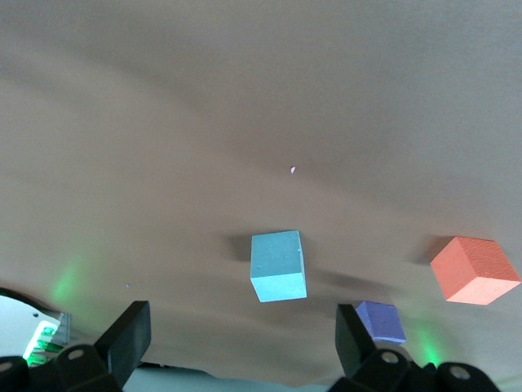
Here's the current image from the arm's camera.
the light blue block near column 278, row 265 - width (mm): 61
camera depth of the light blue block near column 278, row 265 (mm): 360
